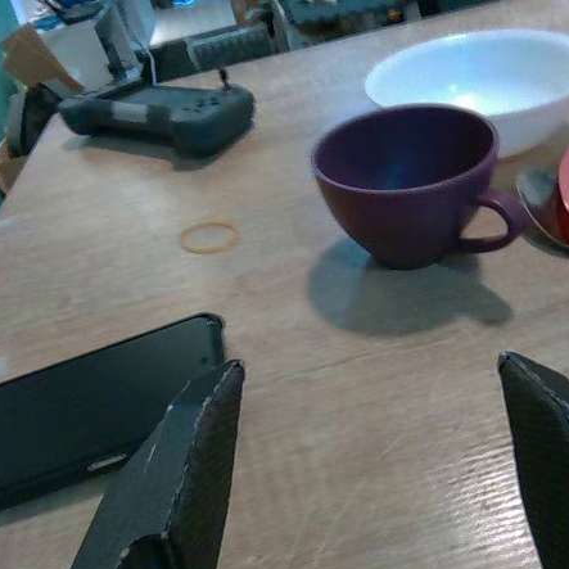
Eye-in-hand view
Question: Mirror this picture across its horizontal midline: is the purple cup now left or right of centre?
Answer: right

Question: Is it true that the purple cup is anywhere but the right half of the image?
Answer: no

